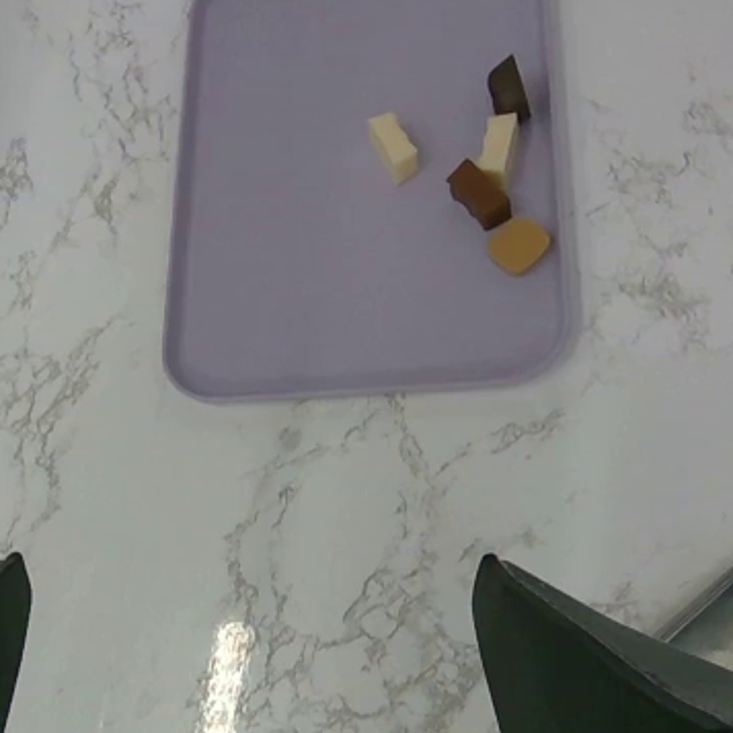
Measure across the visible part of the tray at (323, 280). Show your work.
Real span ≈ 22.7 cm
Opposite edges: (177, 186), (563, 186)
Span in the image = 563 − 177 = 386 px
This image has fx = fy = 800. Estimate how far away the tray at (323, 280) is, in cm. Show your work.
Depth = focal length × real span / span in the image = 800 × 22.7 / 386 = 47.0 cm
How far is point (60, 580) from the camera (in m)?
0.46
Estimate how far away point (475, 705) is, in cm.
37.7
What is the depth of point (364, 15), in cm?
49.6
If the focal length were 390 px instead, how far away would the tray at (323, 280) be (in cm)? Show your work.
Depth = focal length × real span / span in the image = 390 × 22.7 / 386 = 22.9 cm
